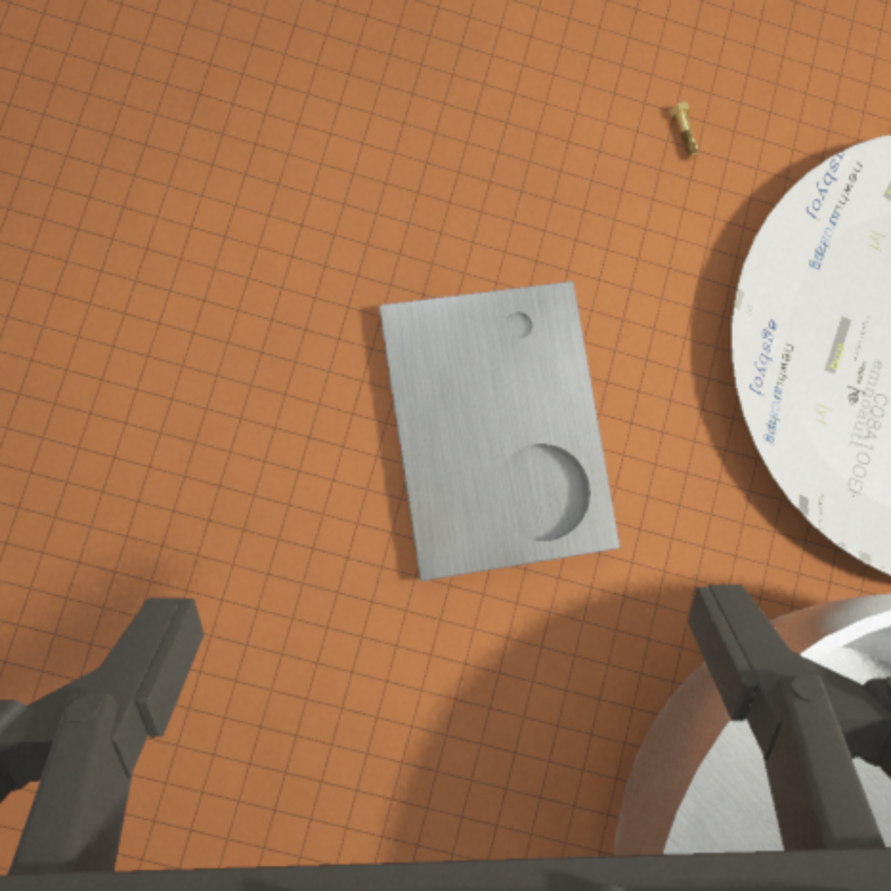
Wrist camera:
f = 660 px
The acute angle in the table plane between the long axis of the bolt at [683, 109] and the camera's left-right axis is 75 degrees.
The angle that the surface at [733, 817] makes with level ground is 0 degrees.
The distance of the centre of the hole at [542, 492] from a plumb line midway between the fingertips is 55 mm.
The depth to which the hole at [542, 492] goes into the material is 9 mm.
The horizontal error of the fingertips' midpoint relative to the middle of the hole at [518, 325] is 105 mm.
